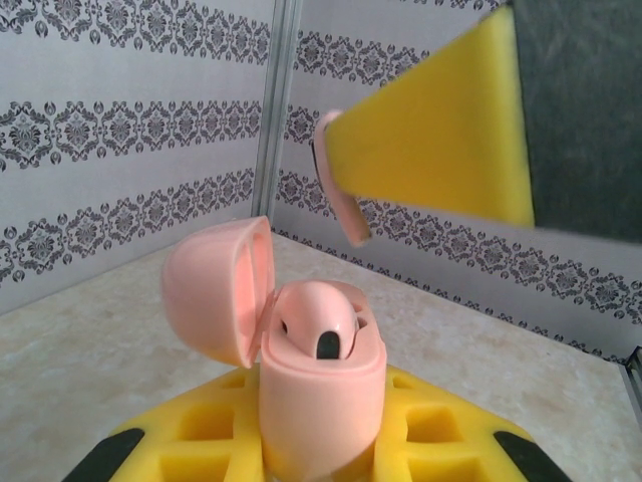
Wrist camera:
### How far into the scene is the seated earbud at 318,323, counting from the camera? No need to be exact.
It's roughly 6 centimeters from the lens.

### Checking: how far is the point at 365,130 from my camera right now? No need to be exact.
Somewhere near 8 centimeters.

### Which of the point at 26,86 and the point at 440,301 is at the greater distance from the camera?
The more distant is the point at 440,301.

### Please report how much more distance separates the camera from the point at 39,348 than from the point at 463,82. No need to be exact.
It's 36 centimeters farther away.

